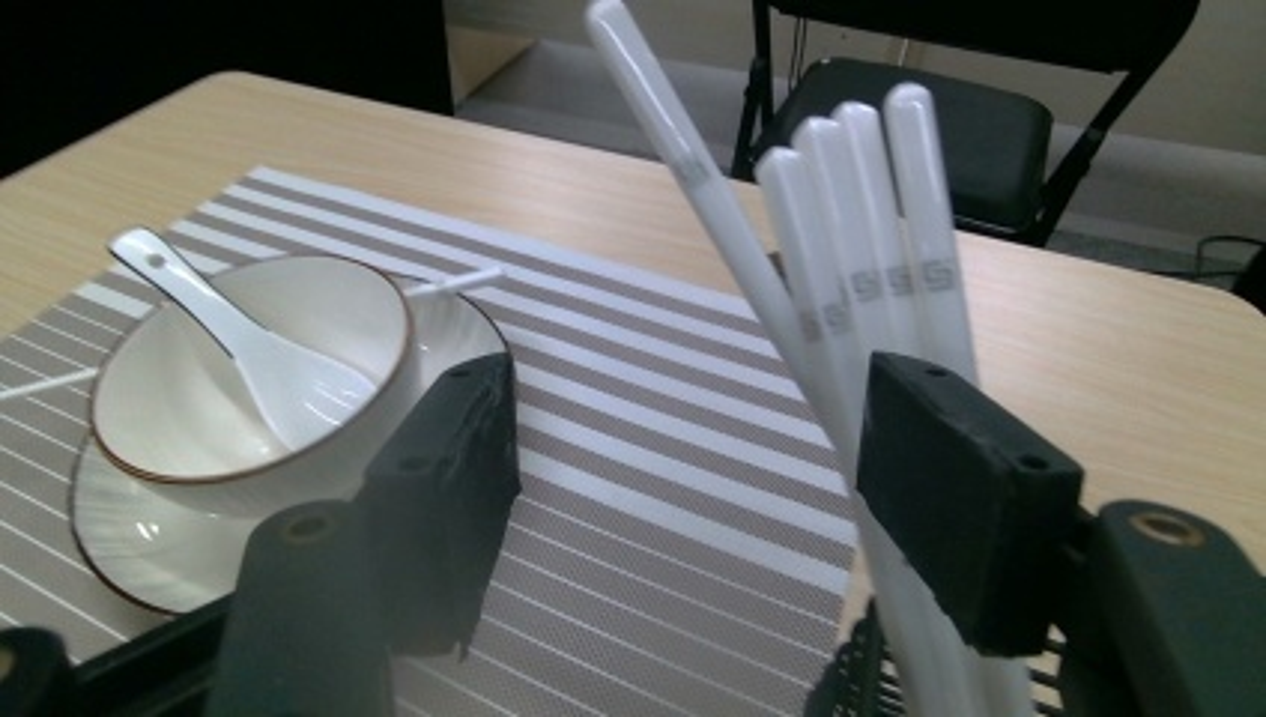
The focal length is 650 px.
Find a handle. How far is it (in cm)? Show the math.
Pixel: (150, 258)
Edges: (123, 234), (249, 340)
Span in pixels = √((249 − 123)² + (340 − 234)²) = 165 px
Actual span ≈ 6.5 cm
Distance = focal length × actual span ÷ span in pixels = 650 × 6.5 ÷ 165 = 25.6 cm
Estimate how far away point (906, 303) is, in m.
0.095
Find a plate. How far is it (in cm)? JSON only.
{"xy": [159, 548], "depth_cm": 25.5}
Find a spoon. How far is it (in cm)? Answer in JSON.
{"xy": [309, 389], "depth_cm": 27.5}
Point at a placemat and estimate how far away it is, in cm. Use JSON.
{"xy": [670, 578], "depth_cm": 26.1}
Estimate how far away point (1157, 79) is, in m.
1.224
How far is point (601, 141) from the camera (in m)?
1.767
